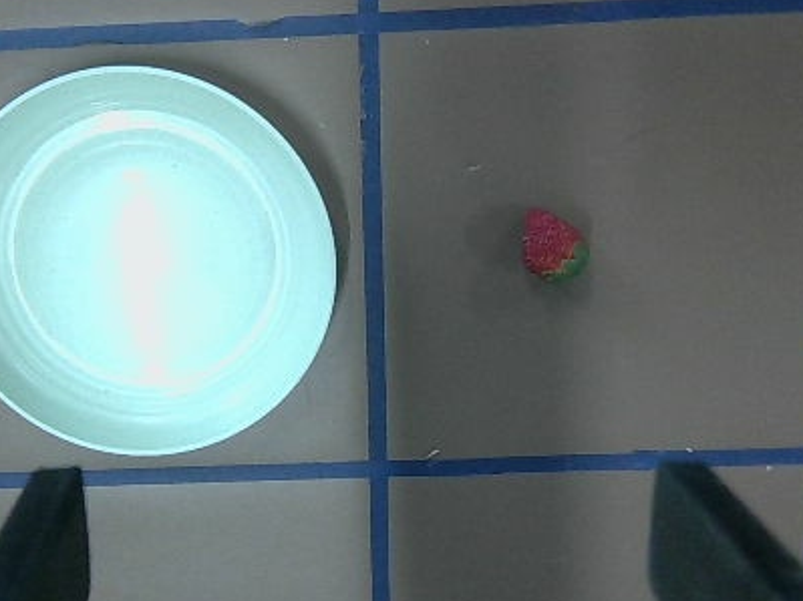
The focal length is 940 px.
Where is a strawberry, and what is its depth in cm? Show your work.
Pixel: (554, 244)
Edge pixels: (556, 216), (556, 280)
Span in pixels = 280 − 216 = 64 px
Physical span ≈ 3.1 cm
Distance = focal length × physical span ÷ span in pixels = 940 × 3.1 ÷ 64 = 45.5 cm
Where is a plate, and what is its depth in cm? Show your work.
Pixel: (137, 258)
Edge pixels: (135, 67), (135, 453)
Span in pixels = 453 − 67 = 386 px
Physical span ≈ 19.5 cm
Distance = focal length × physical span ÷ span in pixels = 940 × 19.5 ÷ 386 = 47.5 cm
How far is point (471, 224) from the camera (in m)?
0.478
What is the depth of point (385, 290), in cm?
48.8
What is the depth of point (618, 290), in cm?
48.4
